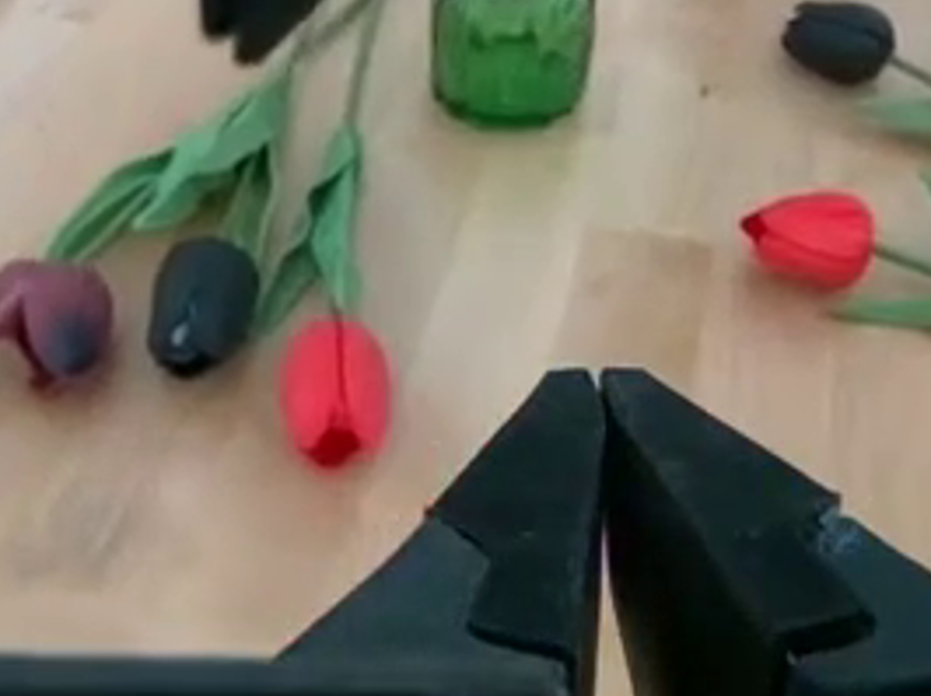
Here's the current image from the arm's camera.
the red tulip at (806, 229) aperture needed: 4.3cm
the near-black tulip at (208, 278) real width: 3.3cm
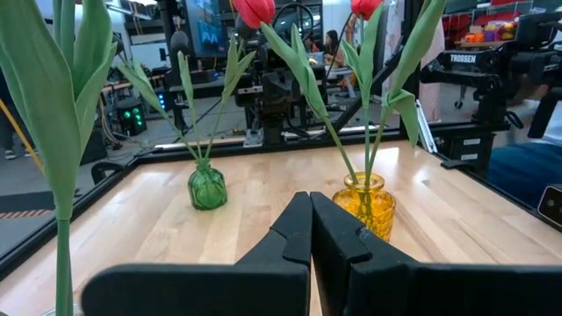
the green vase at (205, 184) aperture needed: 6.2cm
